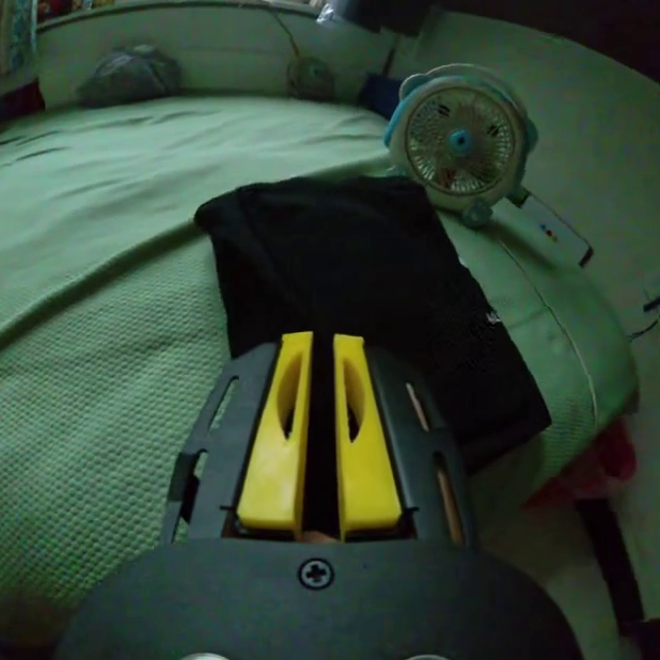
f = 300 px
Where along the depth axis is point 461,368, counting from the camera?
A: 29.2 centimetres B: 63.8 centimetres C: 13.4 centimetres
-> A
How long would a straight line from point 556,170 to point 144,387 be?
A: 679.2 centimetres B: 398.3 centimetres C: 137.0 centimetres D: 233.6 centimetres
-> C
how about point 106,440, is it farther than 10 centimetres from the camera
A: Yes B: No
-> A
